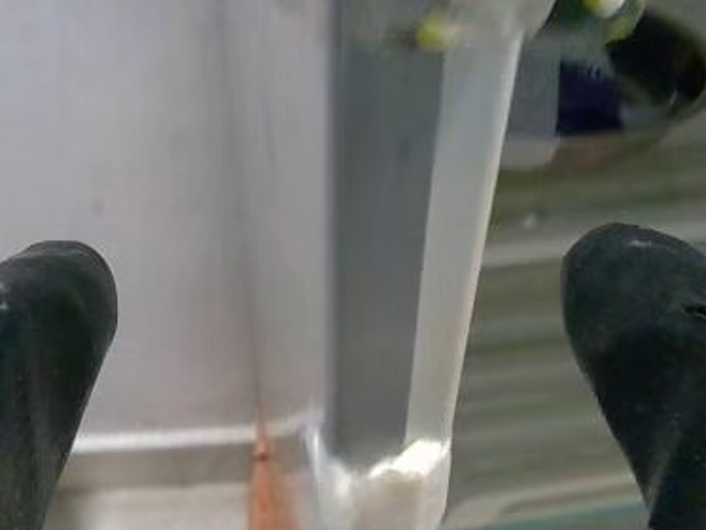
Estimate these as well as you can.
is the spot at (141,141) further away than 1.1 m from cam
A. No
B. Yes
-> A.
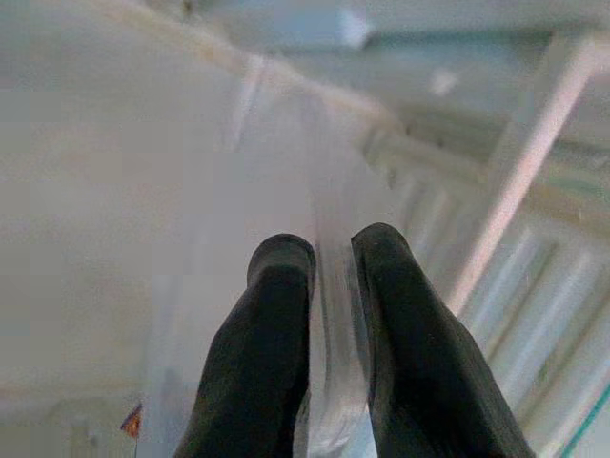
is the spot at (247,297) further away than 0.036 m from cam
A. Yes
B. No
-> A.
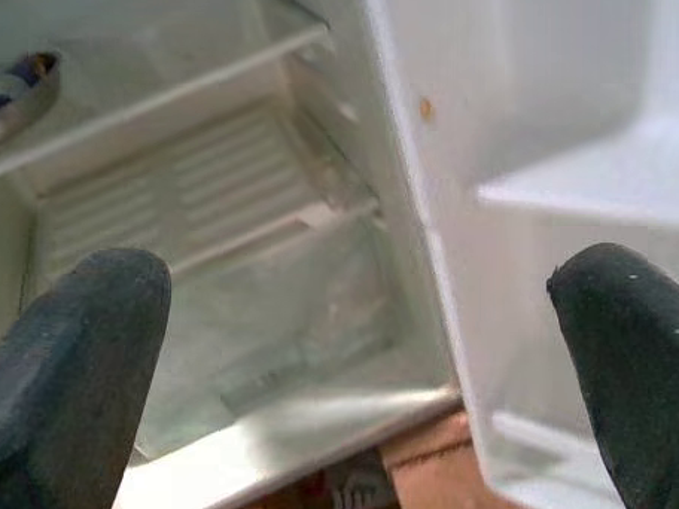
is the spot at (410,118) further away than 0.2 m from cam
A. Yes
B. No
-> A.
